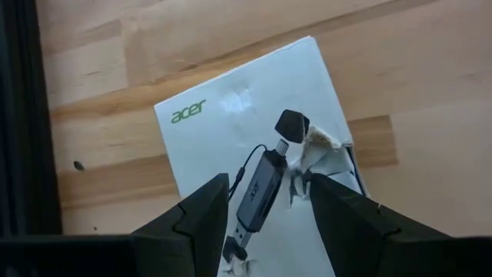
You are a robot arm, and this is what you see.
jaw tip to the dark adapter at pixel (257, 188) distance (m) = 0.02
